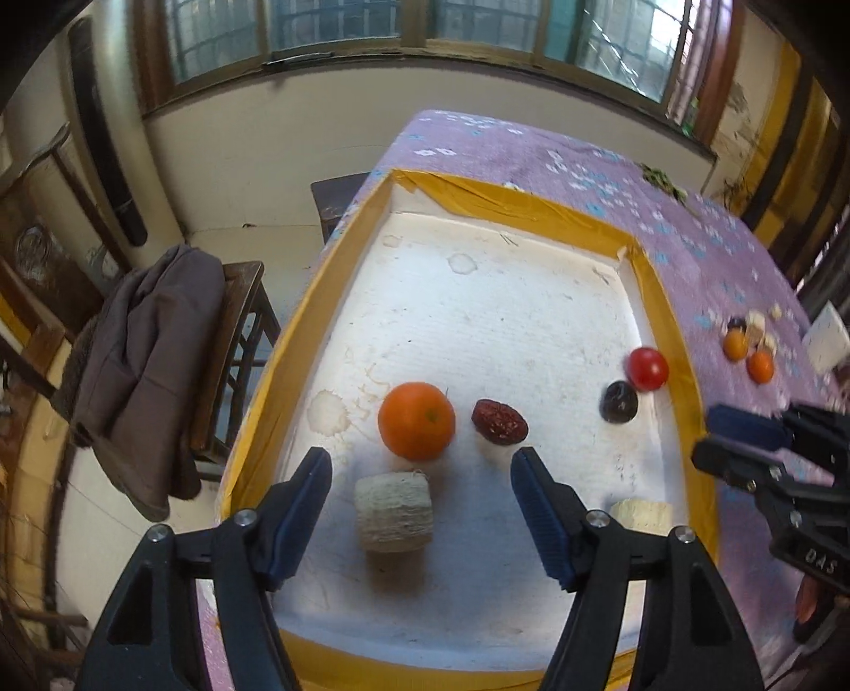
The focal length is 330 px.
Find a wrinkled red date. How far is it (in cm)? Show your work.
Location: (500, 421)
Opposite edges: (493, 443), (506, 404)
Apparent size = sqrt((506 - 493)^2 + (443 - 404)^2) = 41 px
Real size: about 2.0 cm
Distance = focal length * real size / apparent size = 330 * 2.0 / 41 = 16.1 cm
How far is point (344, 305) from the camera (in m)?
0.20
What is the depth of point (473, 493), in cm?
14.7
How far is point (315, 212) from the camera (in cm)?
141.5
